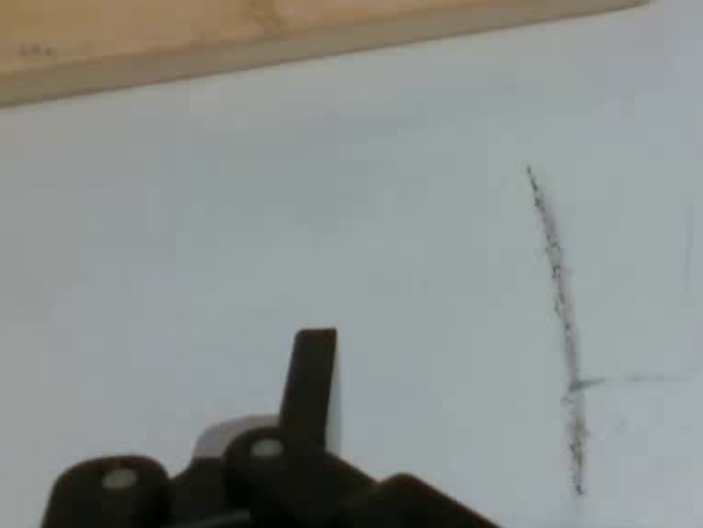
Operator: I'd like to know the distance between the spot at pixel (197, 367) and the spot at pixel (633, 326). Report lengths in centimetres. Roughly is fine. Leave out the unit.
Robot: 13
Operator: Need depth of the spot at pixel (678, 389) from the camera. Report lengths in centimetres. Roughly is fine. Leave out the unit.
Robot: 32
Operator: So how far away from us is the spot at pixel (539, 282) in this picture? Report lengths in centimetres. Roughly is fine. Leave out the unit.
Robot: 33
